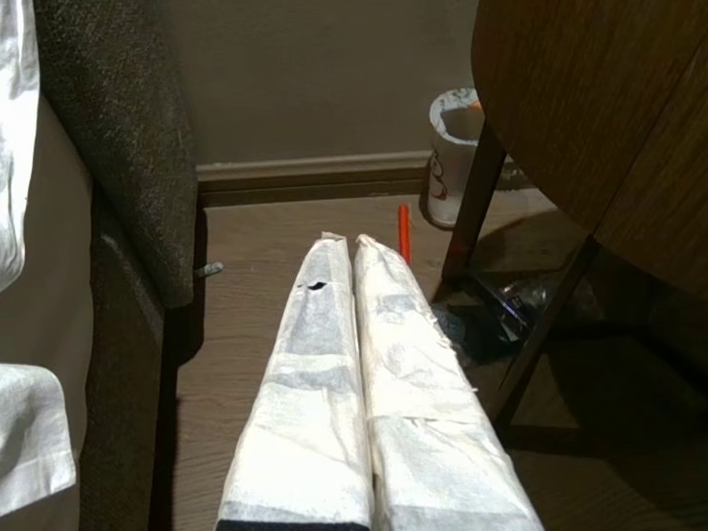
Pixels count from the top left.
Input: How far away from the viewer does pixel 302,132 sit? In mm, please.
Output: Close to 913 mm.
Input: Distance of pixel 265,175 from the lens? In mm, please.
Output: Its depth is about 967 mm.
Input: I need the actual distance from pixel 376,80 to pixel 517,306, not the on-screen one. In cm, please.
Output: Somewhere around 36.2 cm.
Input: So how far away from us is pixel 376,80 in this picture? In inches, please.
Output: 33.1 in.
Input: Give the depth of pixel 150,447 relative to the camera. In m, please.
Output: I'd estimate 0.619 m.
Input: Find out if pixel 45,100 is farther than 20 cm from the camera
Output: Yes.
